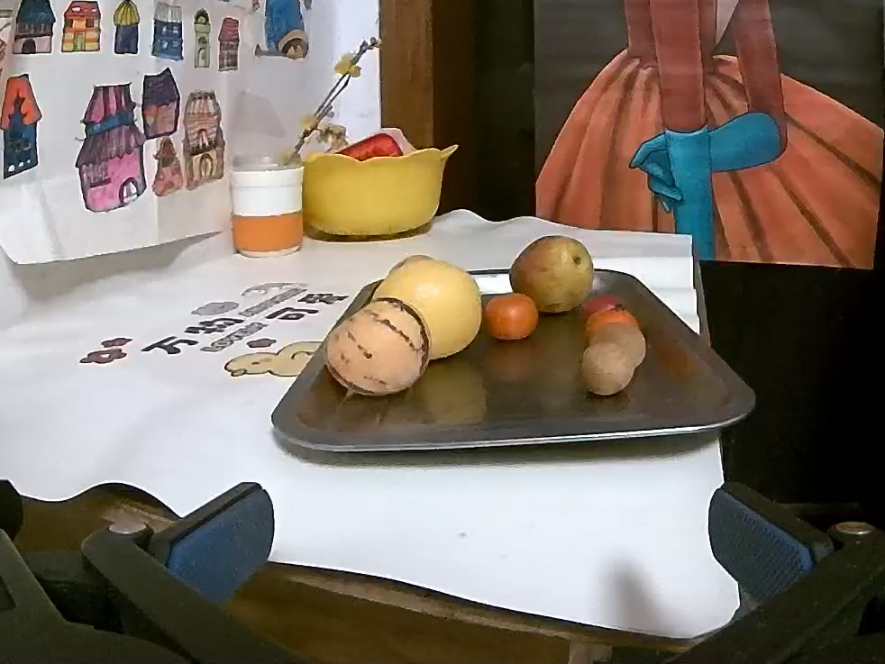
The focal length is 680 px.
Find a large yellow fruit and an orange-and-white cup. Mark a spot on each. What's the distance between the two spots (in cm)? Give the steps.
Large yellow fruit: pixel (435, 288), depth ≈ 36.5 cm
Orange-and-white cup: pixel (265, 186), depth ≈ 68.9 cm
Difference in the image plane ≈ 24.8 cm
Depth difference = 68.9 - 36.5 = 32.4 cm
Total distance = sqrt(difference in the image plane^2 + depth difference^2) = sqrt(24.8^2 + 32.4^2) = 40.8 cm
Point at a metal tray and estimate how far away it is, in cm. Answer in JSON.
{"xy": [506, 390], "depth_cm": 33.8}
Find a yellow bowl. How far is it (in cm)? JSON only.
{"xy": [380, 195], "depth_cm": 75.6}
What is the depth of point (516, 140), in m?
1.119
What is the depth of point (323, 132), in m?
0.756
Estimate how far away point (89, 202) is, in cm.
50.9
